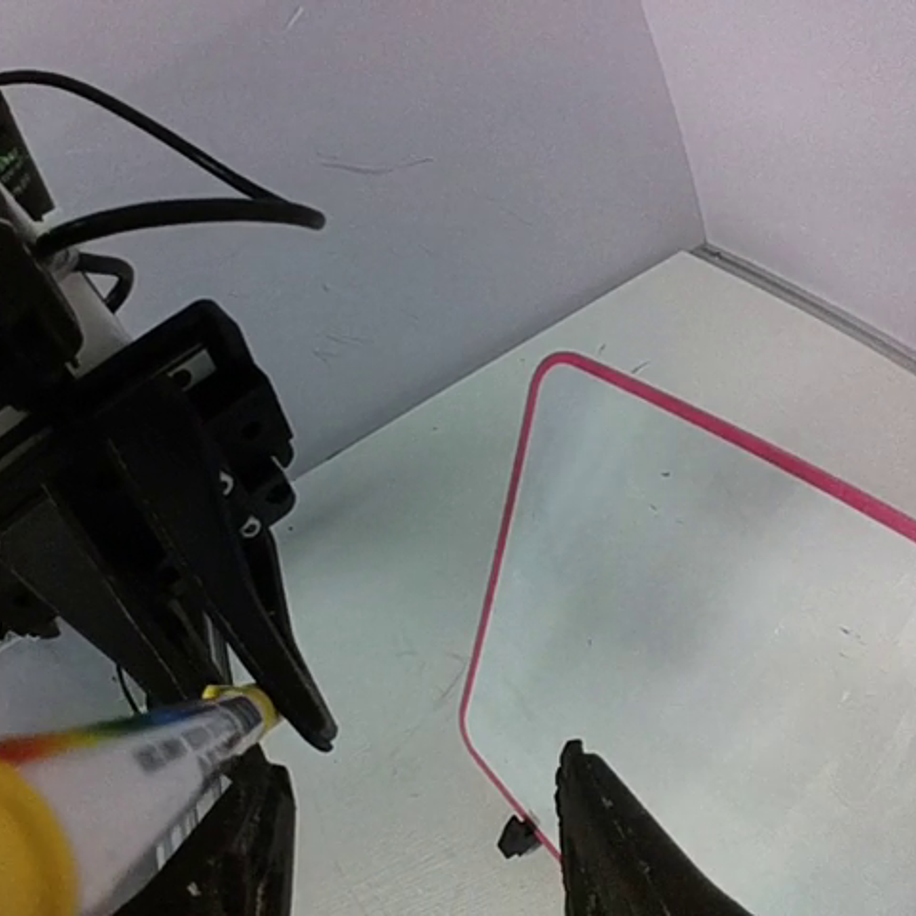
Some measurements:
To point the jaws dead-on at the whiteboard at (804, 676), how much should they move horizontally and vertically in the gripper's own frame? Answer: 143 millimetres to the right and 79 millimetres down
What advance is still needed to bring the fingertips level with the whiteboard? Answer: 90 millimetres
